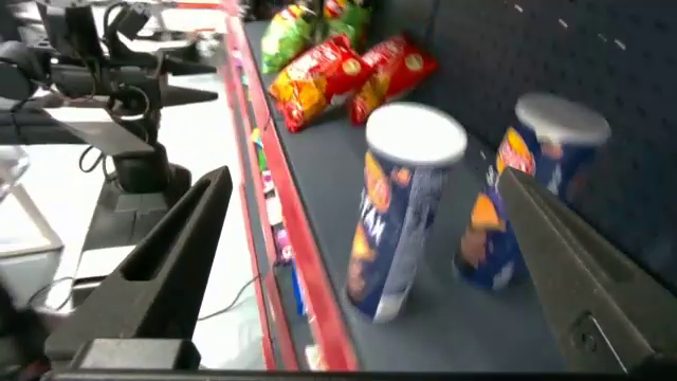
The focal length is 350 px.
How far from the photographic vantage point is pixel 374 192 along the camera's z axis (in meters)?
0.265

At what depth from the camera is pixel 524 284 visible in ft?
1.306

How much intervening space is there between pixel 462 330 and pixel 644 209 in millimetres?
259

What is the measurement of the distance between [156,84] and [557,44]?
0.556 meters

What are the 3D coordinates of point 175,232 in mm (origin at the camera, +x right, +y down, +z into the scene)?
(-45, 11, 96)

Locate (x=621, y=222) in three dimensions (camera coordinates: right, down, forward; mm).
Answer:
(345, 39, 415)

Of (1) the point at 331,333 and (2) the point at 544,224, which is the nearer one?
(2) the point at 544,224

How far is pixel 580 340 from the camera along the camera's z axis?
82 mm

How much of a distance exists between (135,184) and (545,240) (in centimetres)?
63.6

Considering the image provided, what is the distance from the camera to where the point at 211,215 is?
0.107 metres

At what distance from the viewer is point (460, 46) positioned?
0.620m

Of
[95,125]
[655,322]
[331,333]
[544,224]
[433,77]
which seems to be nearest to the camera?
[655,322]

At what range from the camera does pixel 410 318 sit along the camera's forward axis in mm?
366

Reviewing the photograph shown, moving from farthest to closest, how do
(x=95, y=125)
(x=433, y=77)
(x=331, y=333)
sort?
(x=433, y=77), (x=95, y=125), (x=331, y=333)

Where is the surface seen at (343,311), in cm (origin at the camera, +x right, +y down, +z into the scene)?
(0.7, 12.8, 36.6)

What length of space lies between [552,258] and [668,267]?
42.8cm

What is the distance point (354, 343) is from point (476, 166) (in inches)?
14.45

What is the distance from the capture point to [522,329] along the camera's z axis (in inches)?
14.17

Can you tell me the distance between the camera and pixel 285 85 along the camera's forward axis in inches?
25.83

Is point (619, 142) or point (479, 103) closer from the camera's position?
point (619, 142)

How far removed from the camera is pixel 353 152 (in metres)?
0.608

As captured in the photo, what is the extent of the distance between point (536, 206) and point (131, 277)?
11.1cm
